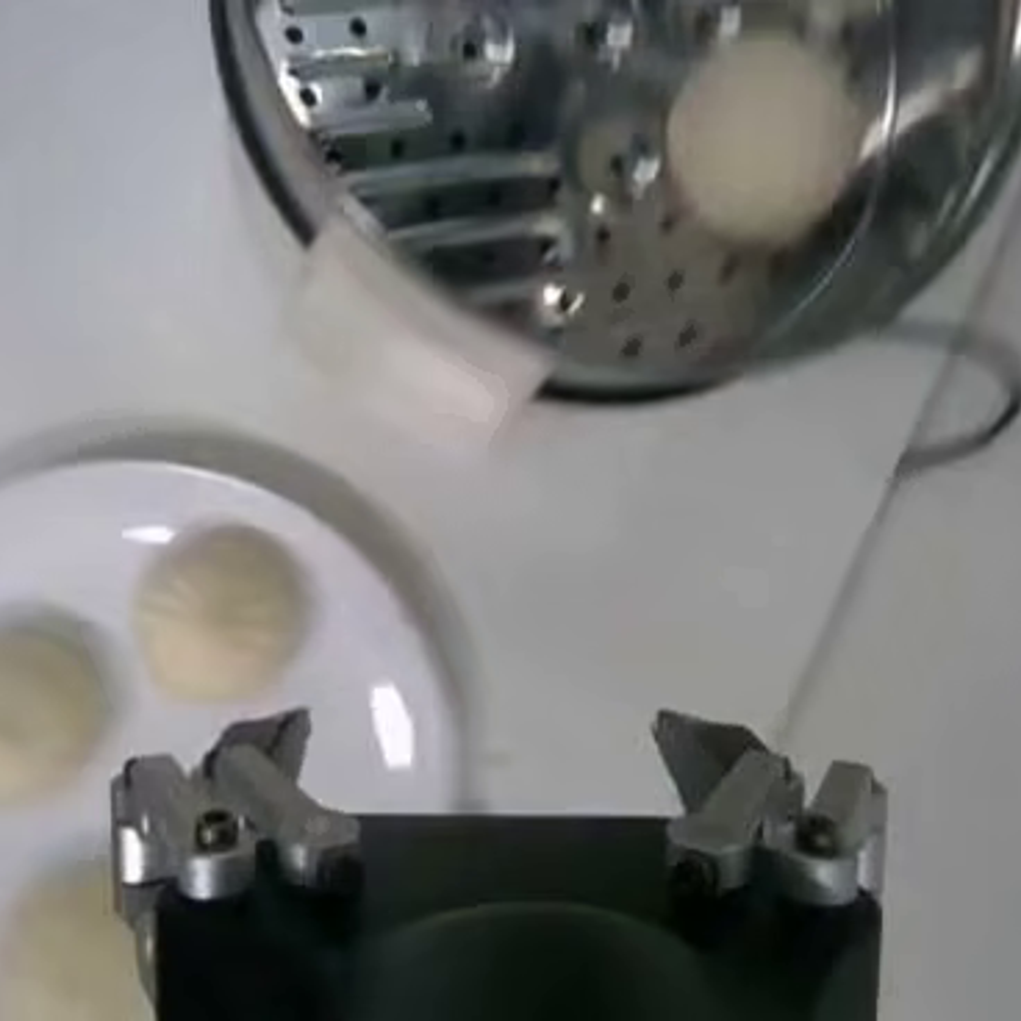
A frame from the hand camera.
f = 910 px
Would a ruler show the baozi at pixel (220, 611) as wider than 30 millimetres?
yes
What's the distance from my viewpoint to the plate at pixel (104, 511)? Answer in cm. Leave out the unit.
41.0
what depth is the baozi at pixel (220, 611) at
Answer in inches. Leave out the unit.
16.3
